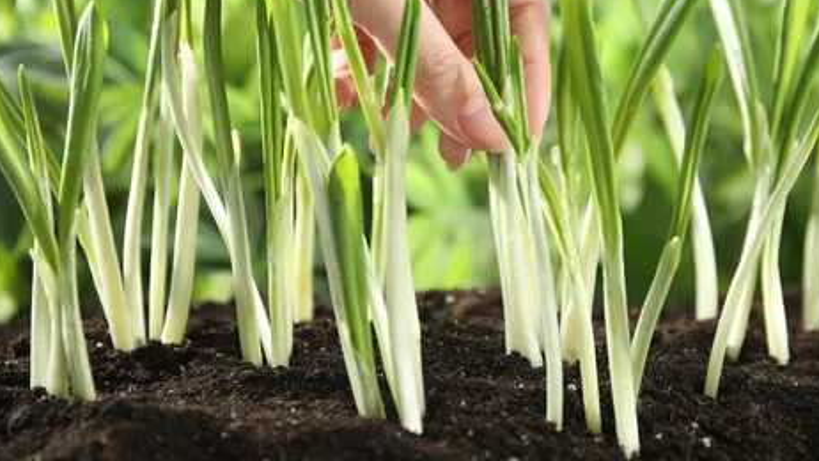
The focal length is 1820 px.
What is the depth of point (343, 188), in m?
0.590
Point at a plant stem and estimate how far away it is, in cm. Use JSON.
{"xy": [185, 218], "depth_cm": 72.5}
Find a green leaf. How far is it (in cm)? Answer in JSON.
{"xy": [594, 94], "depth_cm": 60.6}
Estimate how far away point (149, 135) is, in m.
0.721
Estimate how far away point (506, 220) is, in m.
0.681
